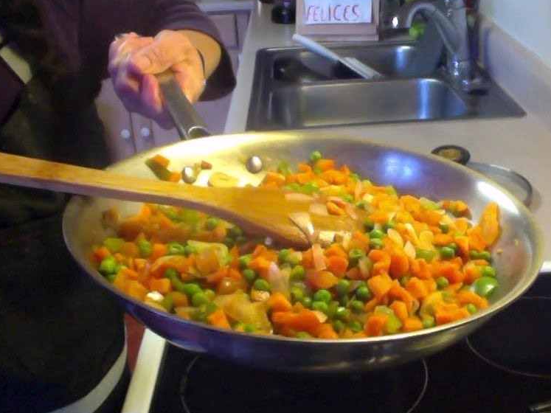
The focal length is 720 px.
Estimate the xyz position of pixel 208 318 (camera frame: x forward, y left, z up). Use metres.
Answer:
(0.72, 0.07, -0.11)

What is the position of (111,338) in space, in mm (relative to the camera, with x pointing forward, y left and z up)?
(1180, 260, -211)

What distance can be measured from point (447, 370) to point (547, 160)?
68 cm

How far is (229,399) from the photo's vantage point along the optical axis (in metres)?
0.79

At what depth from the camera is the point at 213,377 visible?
0.82 meters

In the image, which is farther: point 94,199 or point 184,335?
point 94,199

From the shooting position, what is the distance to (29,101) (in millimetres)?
1089

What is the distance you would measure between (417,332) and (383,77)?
54.8 inches

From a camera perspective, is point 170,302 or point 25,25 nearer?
point 170,302

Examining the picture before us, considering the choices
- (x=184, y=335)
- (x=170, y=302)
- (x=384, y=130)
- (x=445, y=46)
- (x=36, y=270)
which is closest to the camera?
(x=184, y=335)

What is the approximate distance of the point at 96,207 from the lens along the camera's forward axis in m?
0.86

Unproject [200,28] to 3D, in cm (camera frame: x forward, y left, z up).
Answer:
(126, 13, 30)

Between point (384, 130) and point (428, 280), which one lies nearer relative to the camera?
point (428, 280)

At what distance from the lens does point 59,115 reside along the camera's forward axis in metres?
1.17

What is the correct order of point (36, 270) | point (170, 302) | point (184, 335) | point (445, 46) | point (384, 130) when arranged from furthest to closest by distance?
point (445, 46) → point (384, 130) → point (36, 270) → point (170, 302) → point (184, 335)

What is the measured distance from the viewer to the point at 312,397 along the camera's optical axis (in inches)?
30.9

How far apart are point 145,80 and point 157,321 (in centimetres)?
44

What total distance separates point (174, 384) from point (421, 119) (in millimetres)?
946

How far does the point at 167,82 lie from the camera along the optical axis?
0.99 m

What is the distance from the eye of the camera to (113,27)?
49.9 inches

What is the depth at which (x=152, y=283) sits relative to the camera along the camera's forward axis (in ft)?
2.54

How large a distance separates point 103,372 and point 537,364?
0.68m

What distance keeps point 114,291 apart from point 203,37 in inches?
27.8
